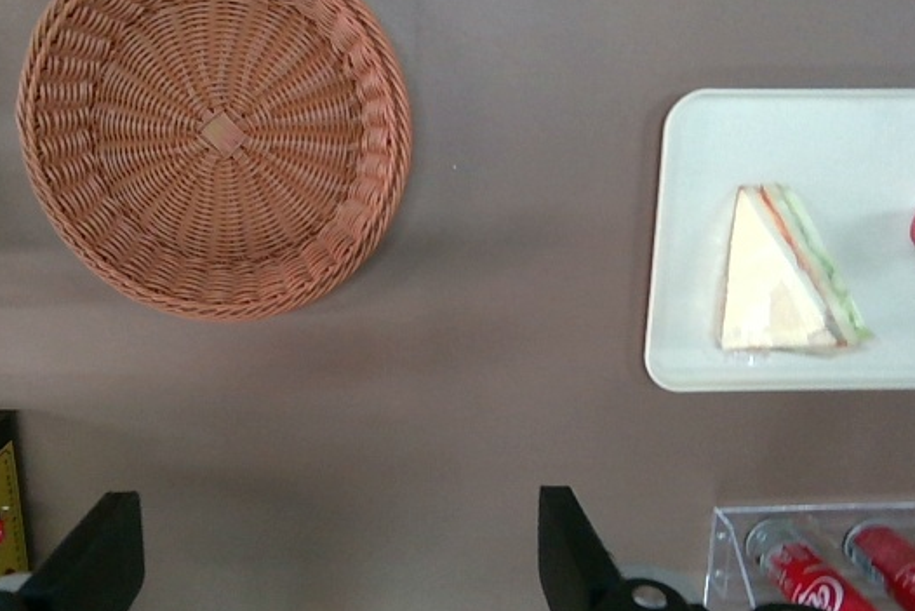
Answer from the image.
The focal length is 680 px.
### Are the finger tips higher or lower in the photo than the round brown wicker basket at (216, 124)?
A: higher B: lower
B: lower

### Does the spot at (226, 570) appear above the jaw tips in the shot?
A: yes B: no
B: no

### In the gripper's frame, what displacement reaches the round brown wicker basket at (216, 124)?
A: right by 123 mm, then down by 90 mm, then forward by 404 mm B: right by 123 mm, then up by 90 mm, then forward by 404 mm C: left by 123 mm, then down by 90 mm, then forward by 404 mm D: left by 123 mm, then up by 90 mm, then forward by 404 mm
D: left by 123 mm, then up by 90 mm, then forward by 404 mm

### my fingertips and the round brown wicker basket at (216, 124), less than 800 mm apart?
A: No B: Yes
B: Yes

